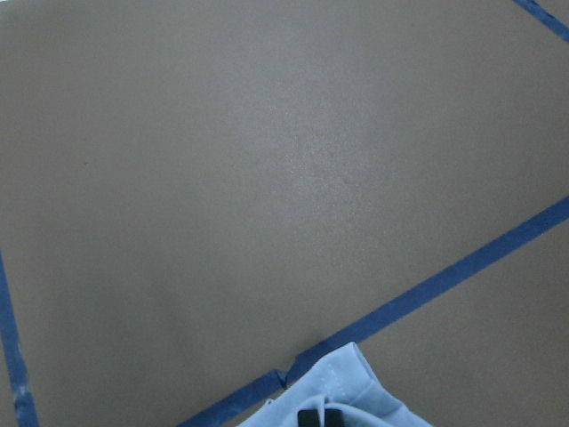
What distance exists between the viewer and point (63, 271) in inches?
9.84

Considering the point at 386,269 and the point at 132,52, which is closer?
the point at 386,269

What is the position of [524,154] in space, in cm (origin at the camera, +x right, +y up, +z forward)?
(13.9, 3.4, 24.0)

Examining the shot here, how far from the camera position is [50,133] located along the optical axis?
30.2 cm

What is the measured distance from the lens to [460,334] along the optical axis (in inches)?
7.98

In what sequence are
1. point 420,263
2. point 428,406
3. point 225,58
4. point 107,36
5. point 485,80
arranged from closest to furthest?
point 428,406
point 420,263
point 485,80
point 225,58
point 107,36

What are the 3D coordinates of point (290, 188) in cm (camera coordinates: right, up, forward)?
(0.3, 1.5, 25.3)

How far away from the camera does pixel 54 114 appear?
310 mm

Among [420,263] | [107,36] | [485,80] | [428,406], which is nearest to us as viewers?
[428,406]

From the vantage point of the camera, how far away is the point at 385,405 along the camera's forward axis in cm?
17.0

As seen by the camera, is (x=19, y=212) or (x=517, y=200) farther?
(x=19, y=212)

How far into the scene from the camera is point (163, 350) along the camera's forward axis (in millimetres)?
220

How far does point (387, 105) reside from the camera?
0.27 metres

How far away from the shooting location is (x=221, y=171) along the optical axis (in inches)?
10.47

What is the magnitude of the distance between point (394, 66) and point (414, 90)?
0.03 meters

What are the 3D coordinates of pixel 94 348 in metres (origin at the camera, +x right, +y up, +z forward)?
(-0.105, -0.075, 0.226)

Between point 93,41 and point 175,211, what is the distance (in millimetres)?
187

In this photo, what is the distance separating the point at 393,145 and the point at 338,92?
5.6cm

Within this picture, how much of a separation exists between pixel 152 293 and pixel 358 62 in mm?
206

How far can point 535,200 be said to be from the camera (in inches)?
8.93

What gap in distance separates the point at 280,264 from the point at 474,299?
10.2 cm

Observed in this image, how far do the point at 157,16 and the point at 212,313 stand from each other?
0.845 ft
